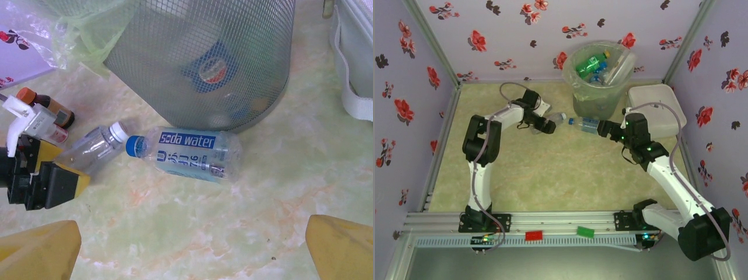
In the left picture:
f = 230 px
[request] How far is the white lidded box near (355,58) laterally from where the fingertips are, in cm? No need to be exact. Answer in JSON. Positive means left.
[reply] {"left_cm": -18}
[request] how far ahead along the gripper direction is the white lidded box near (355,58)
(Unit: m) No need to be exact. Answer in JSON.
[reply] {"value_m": 0.19}
